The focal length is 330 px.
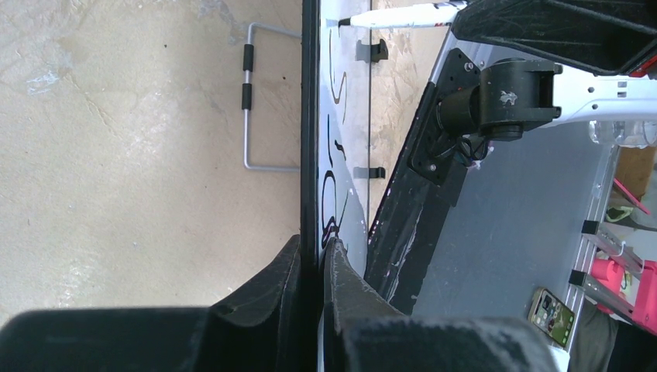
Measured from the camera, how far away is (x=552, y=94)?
1.156 feet

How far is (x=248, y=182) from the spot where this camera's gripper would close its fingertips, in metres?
0.218

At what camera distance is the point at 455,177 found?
50.0 centimetres

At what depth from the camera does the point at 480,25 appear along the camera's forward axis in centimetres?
15.1

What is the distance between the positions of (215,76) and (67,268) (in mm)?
214

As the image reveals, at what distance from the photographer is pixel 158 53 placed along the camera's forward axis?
30.4cm

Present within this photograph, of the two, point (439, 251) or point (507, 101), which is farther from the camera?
point (439, 251)

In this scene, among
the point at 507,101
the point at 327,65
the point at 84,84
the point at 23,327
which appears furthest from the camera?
the point at 507,101

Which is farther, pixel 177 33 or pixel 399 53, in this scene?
pixel 399 53

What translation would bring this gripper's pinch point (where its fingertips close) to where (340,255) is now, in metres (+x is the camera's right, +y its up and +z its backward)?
(0.010, 0.001, 0.032)

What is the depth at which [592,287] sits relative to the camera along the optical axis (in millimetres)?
681

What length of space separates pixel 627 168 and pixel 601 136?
326mm

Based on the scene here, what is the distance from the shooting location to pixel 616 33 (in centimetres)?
14.4

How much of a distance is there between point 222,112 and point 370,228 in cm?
22.6

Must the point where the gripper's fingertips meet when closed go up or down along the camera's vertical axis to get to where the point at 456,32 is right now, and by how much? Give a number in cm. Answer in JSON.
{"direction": "up", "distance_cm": 9.7}

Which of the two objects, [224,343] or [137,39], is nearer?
[224,343]

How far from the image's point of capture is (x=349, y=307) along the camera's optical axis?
7.5 cm

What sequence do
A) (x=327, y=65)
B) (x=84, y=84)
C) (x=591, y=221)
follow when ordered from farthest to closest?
1. (x=591, y=221)
2. (x=84, y=84)
3. (x=327, y=65)

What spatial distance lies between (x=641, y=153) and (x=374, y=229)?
980mm

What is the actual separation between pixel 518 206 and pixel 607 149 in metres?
0.357

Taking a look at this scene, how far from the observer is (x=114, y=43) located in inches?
11.30

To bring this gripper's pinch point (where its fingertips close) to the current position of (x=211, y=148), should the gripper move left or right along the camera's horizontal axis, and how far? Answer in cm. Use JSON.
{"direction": "left", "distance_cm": 11.4}

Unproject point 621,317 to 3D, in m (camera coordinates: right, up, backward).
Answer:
(0.687, -0.306, -0.785)

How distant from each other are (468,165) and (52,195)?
50.3 centimetres

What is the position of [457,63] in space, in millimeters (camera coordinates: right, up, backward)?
(184, 187, -492)

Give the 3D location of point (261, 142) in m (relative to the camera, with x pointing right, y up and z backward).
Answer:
(-0.077, 0.050, -0.354)

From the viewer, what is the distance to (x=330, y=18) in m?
0.126
